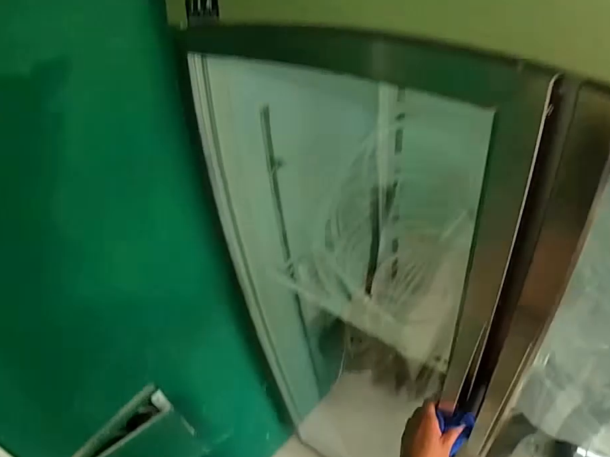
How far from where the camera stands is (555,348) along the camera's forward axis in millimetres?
459

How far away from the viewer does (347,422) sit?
4.328 ft

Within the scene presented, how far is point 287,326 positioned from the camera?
1.056m

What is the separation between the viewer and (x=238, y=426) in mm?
1143

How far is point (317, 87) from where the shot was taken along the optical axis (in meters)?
0.784

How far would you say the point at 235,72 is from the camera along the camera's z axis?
677 mm

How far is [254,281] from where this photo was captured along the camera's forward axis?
90.5 cm

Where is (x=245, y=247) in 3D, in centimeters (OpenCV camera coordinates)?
(-12.6, 3.7, 85.8)

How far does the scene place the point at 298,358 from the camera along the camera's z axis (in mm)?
1149

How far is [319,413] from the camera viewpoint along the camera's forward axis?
1338 millimetres
